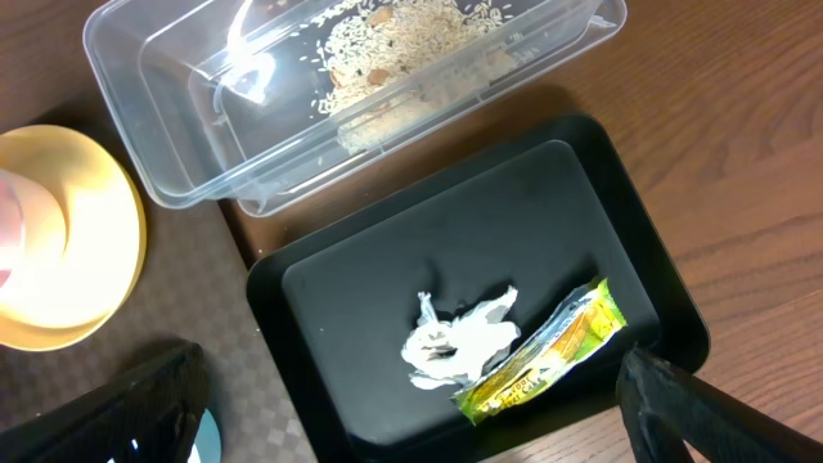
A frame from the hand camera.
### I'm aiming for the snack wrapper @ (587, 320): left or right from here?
Right

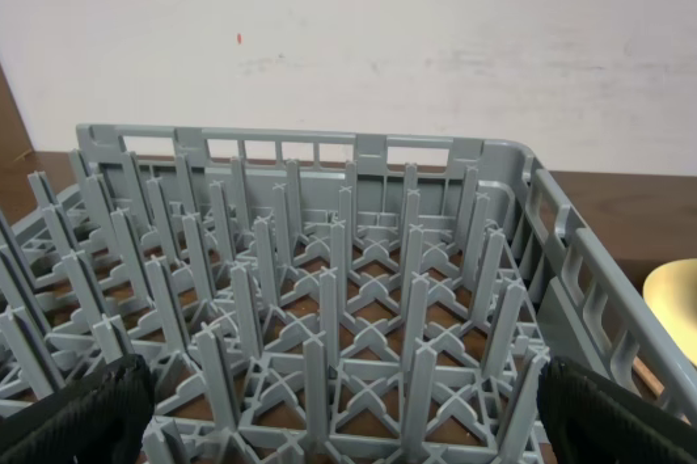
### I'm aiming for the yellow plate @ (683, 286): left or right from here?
Right

